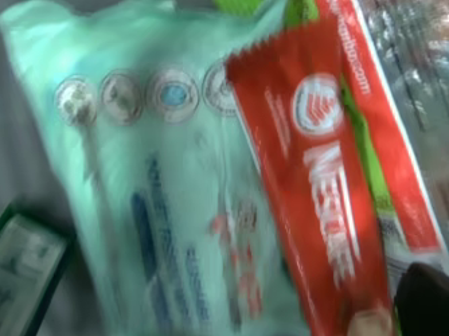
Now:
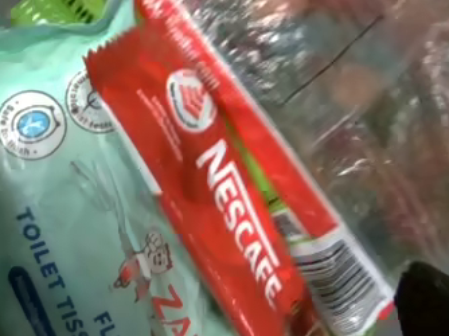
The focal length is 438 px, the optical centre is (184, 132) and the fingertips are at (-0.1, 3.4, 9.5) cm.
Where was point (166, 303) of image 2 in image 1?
[240, 257]
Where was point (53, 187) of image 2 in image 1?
[176, 147]
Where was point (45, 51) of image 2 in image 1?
[198, 35]
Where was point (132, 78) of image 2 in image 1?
[264, 78]
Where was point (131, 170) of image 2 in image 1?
[242, 150]
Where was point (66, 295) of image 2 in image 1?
[167, 225]
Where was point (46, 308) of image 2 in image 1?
[152, 228]
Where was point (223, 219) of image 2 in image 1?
[314, 208]
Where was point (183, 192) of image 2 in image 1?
[278, 180]
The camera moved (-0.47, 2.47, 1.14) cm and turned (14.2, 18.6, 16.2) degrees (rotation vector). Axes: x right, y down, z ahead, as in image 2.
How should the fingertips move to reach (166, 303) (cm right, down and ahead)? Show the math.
In image 1: (240, 257)
Lens distortion: small
Without the rotation = (240, 257) rotated by (-14.2, -18.6, -16.2) degrees = (149, 382)
Parallax in y = 382 - 303 = 79 px
Pixels from centre = 382 - 132 = 250 px
Depth = (focal length * move down - pixels from centre * move ahead) / parallax = (438 * 2.47 - 250 * 1.14) / 79 = (1081.86 - 285) / 79 = 796.86 / 79 = 10.1 cm
Right of the camera = (x - centre x) * depth / focal length = (166 - 184) * 10.1 / 438 = -0.4 cm
Down from the camera = (y - centre y) * depth / focal length = (303 - 132) * 10.1 / 438 = 3.9 cm
From the fingertips = (right, down, depth) - fingertips = (-0.4, 3.9, 10.1) - (-0.1, 3.4, 9.5) = (-0.3, 0.5, 0.6) cm
Between the fingers? yes
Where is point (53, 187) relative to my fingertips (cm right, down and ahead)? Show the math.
In image 1: (176, 147)
Lens distortion: small
Without the rotation = (176, 147) rotated by (-14.2, -18.6, -16.2) degrees = (47, 286)
Parallax in y = 286 - 187 = 99 px
Pixels from centre = 286 - 132 = 154 px
Depth = (focal length * move down - pixels from centre * move ahead) / parallax = (438 * 2.47 - 154 * 1.14) / 99 = (1081.86 - 175.56) / 99 = 906.3 / 99 = 9.2 cm
Right of the camera = (x - centre x) * depth / focal length = (53 - 184) * 9.2 / 438 = -2.8 cm
Down from the camera = (y - centre y) * depth / focal length = (187 - 132) * 9.2 / 438 = 1.2 cm
From the fingertips = (right, down, depth) - fingertips = (-2.8, 1.2, 9.2) - (-0.1, 3.4, 9.5) = (-2.7, -2.2, -0.3) cm
Between the fingers? no
